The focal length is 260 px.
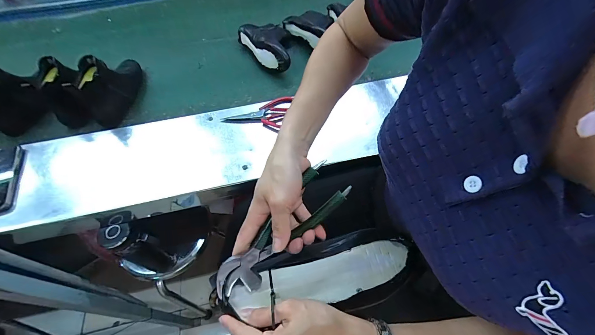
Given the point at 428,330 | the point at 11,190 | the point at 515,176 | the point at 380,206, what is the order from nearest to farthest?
the point at 515,176 < the point at 428,330 < the point at 380,206 < the point at 11,190

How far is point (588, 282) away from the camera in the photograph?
15.2 centimetres

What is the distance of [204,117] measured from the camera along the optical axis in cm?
65.5

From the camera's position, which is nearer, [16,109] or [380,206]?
[380,206]

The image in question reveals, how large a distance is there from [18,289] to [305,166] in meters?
0.510

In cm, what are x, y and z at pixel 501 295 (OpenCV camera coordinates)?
(14.7, 9.2, 18.8)

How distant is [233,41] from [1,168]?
2.274 ft

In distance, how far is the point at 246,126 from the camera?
0.638m

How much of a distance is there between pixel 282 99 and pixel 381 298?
20.03 inches

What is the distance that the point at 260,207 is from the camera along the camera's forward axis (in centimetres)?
29.0

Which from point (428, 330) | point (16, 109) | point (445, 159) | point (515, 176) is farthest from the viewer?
point (16, 109)

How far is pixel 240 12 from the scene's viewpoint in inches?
40.57

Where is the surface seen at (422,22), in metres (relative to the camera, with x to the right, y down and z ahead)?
(0.108, -0.125, 0.226)

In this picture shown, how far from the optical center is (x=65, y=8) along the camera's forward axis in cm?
103.1

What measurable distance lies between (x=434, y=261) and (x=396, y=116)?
136 millimetres

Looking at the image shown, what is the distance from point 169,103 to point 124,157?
0.685 ft

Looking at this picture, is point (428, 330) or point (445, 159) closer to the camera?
point (445, 159)

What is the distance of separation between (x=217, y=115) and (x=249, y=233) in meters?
0.438

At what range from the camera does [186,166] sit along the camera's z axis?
58.6cm

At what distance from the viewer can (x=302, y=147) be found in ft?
1.017

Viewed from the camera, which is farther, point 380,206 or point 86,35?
point 86,35

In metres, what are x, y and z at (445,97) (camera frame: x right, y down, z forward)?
(0.115, -0.054, 0.202)

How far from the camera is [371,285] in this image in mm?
315
